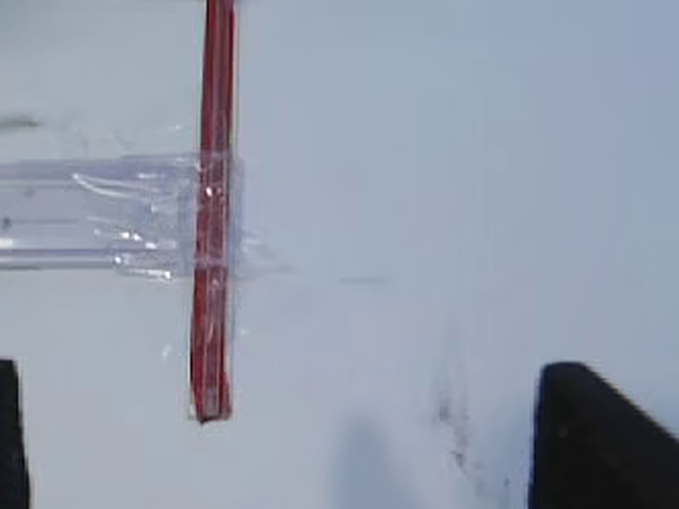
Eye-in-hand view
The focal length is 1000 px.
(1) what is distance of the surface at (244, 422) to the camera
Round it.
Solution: 29 cm
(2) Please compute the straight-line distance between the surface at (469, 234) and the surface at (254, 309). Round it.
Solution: 7 cm
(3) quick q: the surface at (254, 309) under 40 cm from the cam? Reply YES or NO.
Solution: YES
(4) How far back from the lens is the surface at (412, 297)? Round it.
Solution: 31 cm
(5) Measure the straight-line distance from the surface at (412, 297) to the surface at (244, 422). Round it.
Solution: 6 cm
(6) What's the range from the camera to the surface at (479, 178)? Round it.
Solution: 33 cm
